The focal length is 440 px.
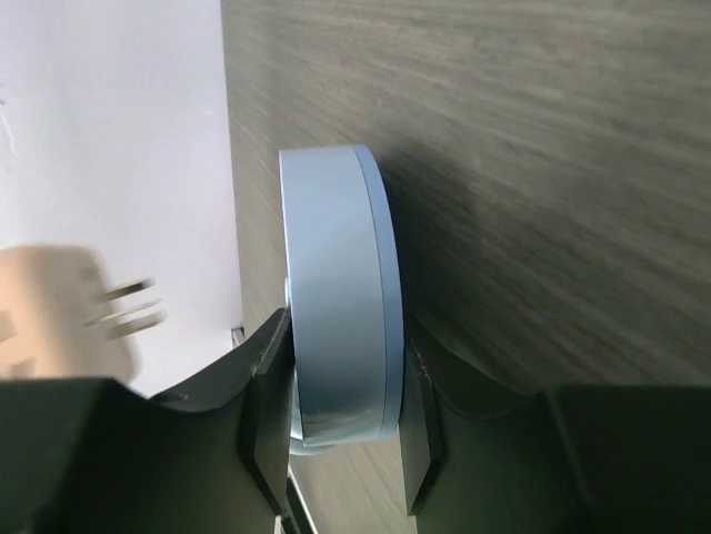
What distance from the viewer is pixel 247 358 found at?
0.096m

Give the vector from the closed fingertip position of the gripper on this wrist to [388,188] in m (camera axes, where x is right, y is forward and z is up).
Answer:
(0.014, 0.006, 0.046)

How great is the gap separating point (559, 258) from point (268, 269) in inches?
10.23

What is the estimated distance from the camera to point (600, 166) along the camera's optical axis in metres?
0.084

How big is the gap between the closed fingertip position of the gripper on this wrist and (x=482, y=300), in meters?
0.047

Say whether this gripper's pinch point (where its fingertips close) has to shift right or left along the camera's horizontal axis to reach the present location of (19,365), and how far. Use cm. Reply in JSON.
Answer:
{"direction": "left", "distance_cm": 9.2}

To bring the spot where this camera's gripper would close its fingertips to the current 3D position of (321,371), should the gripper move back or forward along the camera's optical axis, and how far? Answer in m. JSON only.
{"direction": "back", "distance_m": 0.043}

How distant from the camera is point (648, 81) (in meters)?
0.074

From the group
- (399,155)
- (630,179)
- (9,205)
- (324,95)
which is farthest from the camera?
(9,205)

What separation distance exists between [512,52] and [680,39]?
35 mm

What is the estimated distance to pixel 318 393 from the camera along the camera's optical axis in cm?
10.8

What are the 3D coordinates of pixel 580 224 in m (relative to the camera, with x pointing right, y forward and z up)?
(0.047, 0.091, 0.009)

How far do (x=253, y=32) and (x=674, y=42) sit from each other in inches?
9.46

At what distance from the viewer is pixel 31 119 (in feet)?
1.152

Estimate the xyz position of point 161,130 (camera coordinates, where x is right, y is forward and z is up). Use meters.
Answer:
(-0.180, 0.398, 0.125)

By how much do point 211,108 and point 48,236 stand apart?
7.66 inches

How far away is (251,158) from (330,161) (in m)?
0.210

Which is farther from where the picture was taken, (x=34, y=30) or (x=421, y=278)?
(x=34, y=30)

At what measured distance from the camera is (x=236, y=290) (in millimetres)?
535

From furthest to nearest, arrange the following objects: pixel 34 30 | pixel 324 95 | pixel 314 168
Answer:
pixel 34 30 > pixel 324 95 > pixel 314 168

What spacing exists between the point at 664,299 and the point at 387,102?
10.2 cm

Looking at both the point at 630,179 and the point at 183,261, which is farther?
the point at 183,261

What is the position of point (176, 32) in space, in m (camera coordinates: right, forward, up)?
(-0.151, 0.360, 0.195)

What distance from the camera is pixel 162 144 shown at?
0.404m

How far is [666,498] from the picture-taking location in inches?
1.14

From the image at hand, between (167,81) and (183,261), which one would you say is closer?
(167,81)

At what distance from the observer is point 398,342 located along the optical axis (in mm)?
106
